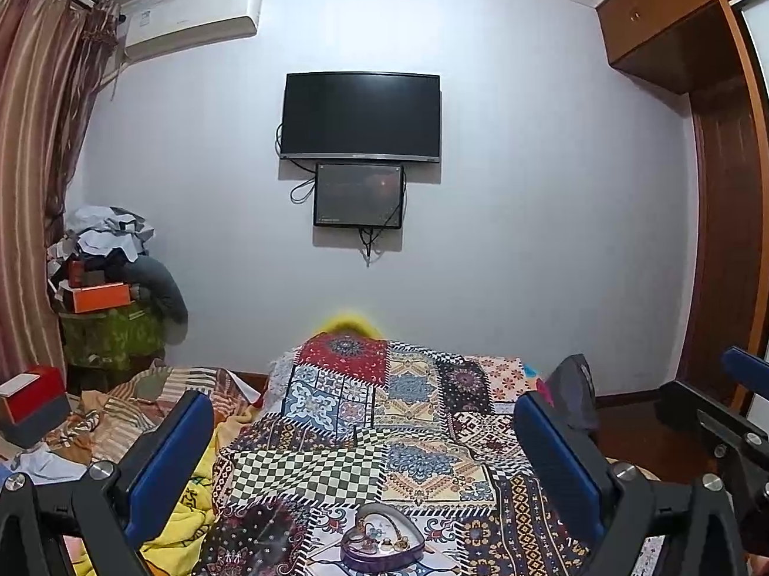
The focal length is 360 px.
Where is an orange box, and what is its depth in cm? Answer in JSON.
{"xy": [102, 297], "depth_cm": 128.0}
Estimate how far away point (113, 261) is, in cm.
136.0
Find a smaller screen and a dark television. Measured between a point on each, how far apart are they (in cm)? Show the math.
Smaller screen: pixel (358, 196), depth ≈ 157.0 cm
Dark television: pixel (360, 117), depth ≈ 150.7 cm
Offset in the image plane ≈ 36.9 cm
Depth offset = 157.0 - 150.7 = 6.3 cm
Total distance = sqrt(offset in the image plane^2 + depth offset^2) = sqrt(36.9^2 + 6.3^2) = 37.4 cm
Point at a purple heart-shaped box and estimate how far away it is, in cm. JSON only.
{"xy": [382, 543], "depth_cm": 36.5}
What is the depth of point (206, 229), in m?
1.693
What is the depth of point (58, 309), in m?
1.261
